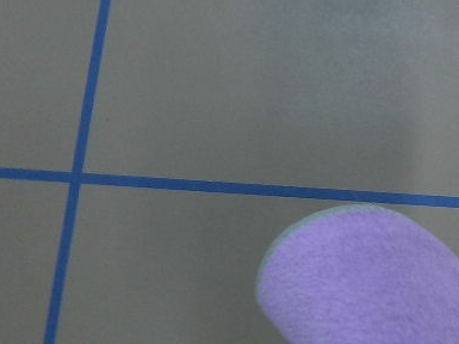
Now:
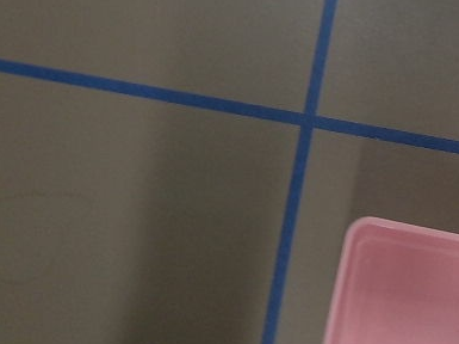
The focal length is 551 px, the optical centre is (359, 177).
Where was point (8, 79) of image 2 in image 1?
[251, 198]
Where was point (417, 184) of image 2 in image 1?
out of view
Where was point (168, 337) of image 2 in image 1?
out of view
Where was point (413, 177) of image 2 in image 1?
out of view
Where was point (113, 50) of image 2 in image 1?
[336, 164]
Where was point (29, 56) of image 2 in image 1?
[265, 176]
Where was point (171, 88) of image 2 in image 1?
[388, 191]
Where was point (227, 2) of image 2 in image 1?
[424, 113]
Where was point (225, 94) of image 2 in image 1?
[435, 191]
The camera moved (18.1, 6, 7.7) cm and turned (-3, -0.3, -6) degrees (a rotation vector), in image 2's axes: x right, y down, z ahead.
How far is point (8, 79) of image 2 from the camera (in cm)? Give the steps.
In image 1: (251, 198)
Lens distortion: small
With the camera's turn undone = (251, 198) rotated by (3, 0.3, 6) degrees = (254, 158)
Shift in x = 254 - 8 = 246 px
Pixels from centre = 254 - 359 = -105 px
Depth = (focal length * move right - pixels from centre * move ahead) / shift = (551 * 18.1 - (-105) * 7.7) / 246 = (9973.1 - (-808.5)) / 246 = 10781.6 / 246 = 43.8 cm
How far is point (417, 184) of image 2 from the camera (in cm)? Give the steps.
In image 1: out of view, so can't triangulate
Depth by eye ~ 43.9 cm
